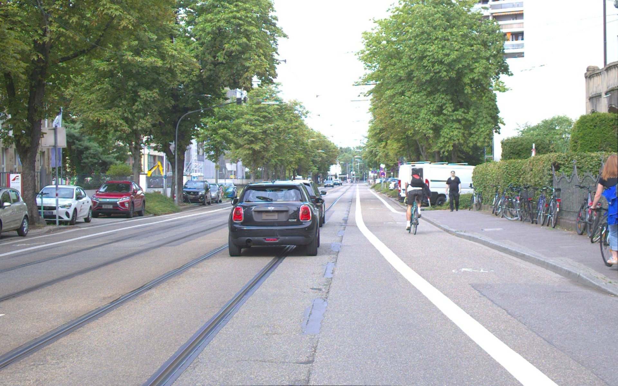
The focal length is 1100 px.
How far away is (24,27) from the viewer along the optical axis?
109 ft

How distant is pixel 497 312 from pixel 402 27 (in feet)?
219

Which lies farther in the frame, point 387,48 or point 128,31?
point 387,48

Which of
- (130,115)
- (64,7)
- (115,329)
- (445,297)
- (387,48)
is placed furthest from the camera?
(387,48)

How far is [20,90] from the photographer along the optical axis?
121 ft

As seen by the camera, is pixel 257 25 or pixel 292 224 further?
pixel 257 25

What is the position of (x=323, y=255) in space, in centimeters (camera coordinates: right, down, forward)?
(30, 123, 2047)

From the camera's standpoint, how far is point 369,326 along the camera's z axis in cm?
1118

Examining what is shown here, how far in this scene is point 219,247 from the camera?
23.7 meters

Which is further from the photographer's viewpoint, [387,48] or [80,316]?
[387,48]

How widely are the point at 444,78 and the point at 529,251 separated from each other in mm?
43911

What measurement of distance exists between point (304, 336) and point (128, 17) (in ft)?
83.8

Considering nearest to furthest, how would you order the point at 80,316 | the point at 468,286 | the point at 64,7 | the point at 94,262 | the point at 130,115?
the point at 80,316 < the point at 468,286 < the point at 94,262 < the point at 64,7 < the point at 130,115

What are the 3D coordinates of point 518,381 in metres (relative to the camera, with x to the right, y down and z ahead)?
(1.57, 1.42, 8.19)

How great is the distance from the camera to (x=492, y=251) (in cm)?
2214

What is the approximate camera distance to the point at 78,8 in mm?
33825

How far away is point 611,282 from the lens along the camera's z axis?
1534 centimetres

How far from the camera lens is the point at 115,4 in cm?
3295

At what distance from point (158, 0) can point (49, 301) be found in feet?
71.3

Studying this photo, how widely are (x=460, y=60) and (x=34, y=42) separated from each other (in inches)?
1284

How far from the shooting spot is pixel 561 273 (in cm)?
1752

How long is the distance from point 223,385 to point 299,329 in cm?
301

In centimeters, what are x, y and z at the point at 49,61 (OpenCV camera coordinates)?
(-831, -408, 3561)
